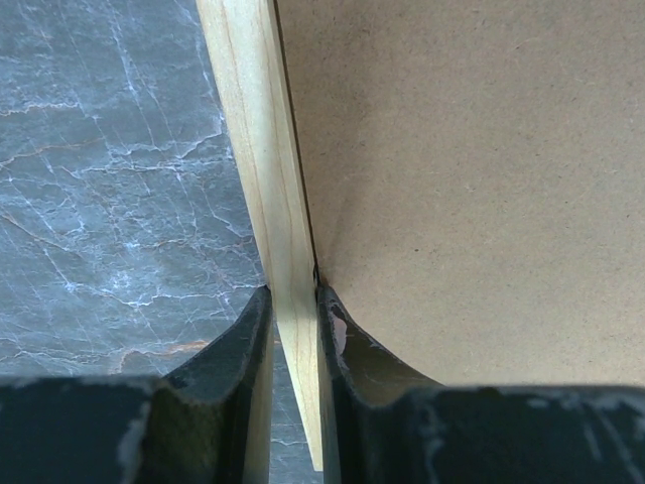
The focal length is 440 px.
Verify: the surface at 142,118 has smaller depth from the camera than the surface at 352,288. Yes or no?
yes
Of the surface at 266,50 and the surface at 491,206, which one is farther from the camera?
surface at 491,206
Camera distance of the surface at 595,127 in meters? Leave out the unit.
0.118
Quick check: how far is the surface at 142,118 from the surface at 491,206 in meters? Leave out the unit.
0.106
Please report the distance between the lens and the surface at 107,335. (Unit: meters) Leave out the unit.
0.187
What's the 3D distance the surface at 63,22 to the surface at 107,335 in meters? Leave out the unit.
0.129
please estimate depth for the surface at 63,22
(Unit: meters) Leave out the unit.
0.107
